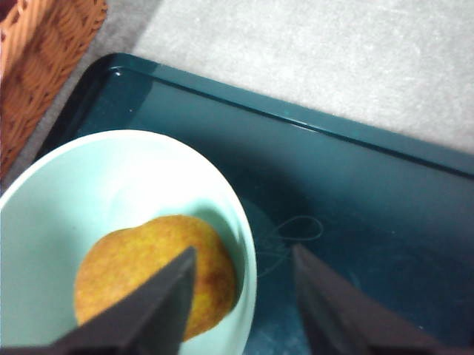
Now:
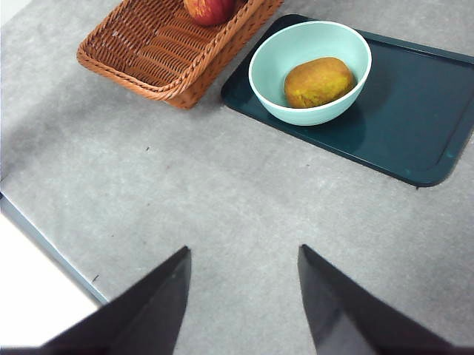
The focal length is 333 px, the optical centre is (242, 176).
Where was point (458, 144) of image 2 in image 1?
out of view
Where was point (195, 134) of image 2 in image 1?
out of view
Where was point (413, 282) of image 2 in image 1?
out of view
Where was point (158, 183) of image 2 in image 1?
out of view
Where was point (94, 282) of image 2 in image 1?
out of view
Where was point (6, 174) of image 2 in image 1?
out of view
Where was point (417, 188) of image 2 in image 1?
out of view
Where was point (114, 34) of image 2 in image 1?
out of view
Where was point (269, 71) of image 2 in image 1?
[44, 252]
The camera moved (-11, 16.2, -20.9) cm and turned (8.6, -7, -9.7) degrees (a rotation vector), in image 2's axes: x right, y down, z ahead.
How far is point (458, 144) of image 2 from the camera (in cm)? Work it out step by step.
Same point in image 1: out of view, so can't triangulate
Depth ≈ 31.4 cm
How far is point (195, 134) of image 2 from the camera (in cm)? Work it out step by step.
Same point in image 1: out of view, so can't triangulate
Depth ≈ 40.6 cm
